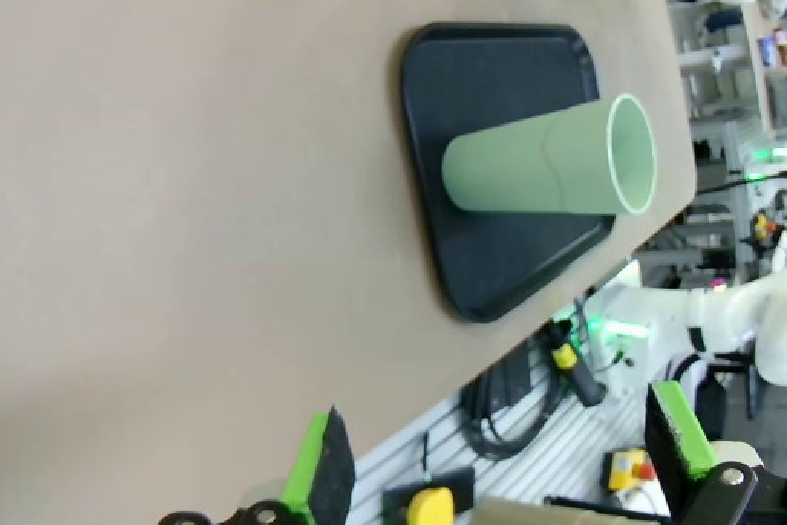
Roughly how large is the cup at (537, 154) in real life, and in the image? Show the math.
Real size ≈ 17.0 cm
Opposite edges: (444, 154), (654, 154)
Size in the image = 654 − 444 = 210 px
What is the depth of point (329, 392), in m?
0.363
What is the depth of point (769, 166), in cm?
221.4
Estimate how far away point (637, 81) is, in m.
0.821
